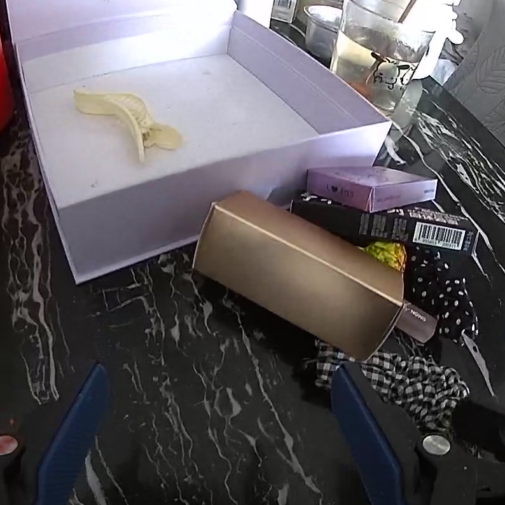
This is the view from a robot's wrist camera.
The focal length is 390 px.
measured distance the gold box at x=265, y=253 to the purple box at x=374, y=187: 7.7 cm.
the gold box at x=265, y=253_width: 4.8 cm.
